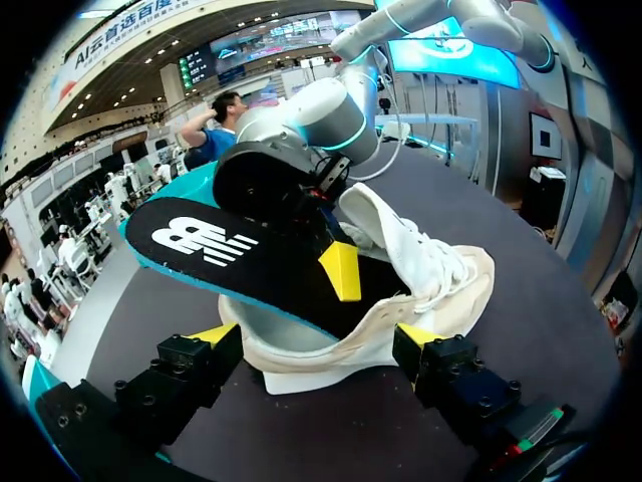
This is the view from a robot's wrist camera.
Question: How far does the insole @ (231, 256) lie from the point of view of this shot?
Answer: 0.11 m.

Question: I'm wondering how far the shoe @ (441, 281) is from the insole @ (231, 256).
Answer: 0.15 m.

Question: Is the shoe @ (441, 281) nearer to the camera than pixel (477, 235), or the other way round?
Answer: The shoe @ (441, 281).

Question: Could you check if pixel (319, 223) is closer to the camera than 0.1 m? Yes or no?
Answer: No.

